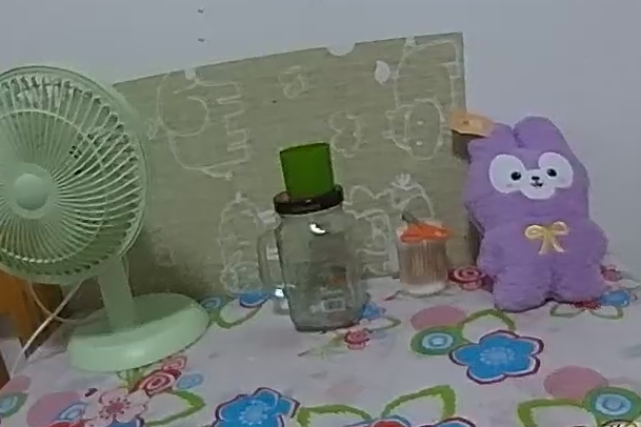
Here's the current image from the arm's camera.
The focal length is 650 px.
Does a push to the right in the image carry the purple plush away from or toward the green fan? away from
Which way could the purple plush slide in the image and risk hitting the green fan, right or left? left
